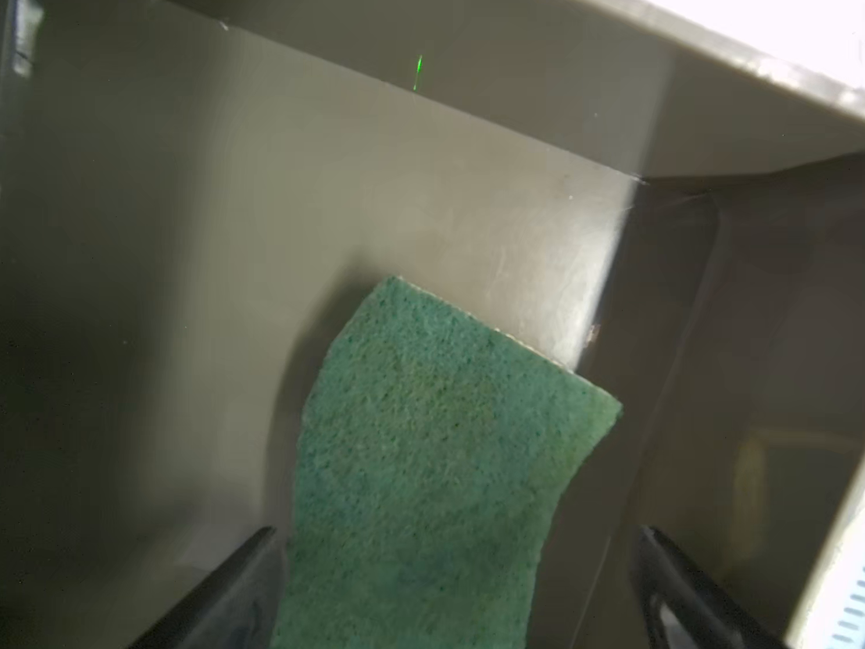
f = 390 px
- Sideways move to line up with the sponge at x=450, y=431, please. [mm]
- Left: 3 mm
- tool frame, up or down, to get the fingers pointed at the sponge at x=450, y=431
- Up
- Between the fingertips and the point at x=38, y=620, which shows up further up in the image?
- The fingertips
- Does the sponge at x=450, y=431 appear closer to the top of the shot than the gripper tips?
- Yes
